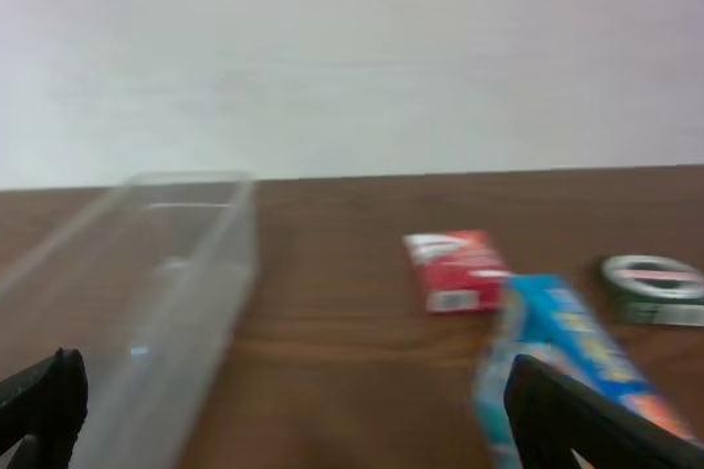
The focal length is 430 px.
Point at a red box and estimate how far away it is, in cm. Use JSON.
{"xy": [456, 271], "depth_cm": 34.3}
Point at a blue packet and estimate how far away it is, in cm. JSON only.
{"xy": [568, 358], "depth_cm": 18.1}
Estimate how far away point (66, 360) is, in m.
0.088
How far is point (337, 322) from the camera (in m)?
0.351
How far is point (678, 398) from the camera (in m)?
0.263
